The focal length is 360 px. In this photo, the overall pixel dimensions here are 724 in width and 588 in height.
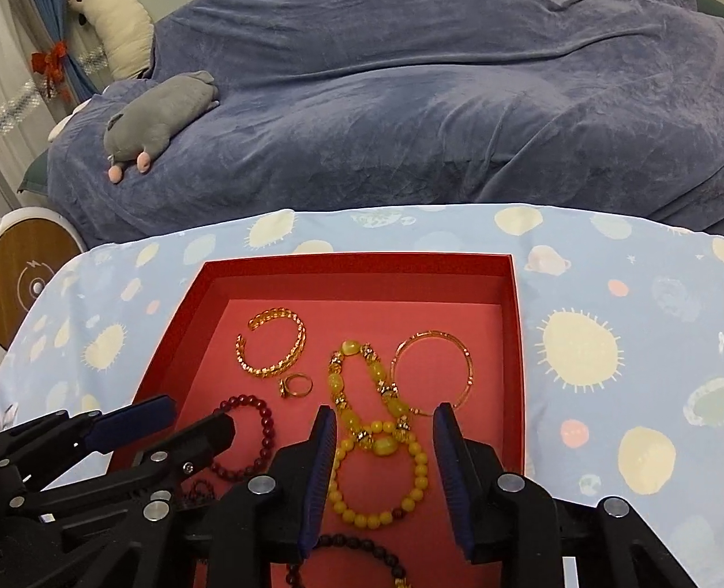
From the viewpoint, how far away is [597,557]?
0.157ft

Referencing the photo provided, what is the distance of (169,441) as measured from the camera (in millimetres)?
118

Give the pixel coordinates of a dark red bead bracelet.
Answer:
(246, 437)

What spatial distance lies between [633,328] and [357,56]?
1.040m

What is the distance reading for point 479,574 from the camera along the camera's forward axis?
5.39 inches

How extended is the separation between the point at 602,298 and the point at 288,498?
0.872 feet

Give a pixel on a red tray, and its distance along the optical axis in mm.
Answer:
(359, 261), 250 mm

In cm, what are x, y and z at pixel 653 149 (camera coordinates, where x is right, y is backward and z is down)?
(61.5, -53.2, -33.6)

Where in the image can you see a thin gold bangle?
(432, 371)

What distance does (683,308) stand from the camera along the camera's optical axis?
0.683 feet

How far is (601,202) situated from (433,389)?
700 mm

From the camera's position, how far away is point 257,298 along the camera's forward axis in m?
0.304

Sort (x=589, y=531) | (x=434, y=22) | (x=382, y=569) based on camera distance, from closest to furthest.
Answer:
(x=589, y=531)
(x=382, y=569)
(x=434, y=22)

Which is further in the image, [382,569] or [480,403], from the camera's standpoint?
[480,403]

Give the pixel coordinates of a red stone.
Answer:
(296, 385)

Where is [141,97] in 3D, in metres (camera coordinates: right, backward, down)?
(-0.691, -0.834, -0.629)

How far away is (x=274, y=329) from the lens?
279 millimetres

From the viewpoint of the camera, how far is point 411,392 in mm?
219

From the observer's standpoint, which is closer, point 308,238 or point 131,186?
point 308,238

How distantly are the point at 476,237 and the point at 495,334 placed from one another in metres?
0.108

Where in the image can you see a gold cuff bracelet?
(272, 348)

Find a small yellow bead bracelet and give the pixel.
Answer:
[379, 475]

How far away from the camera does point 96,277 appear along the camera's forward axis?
428mm
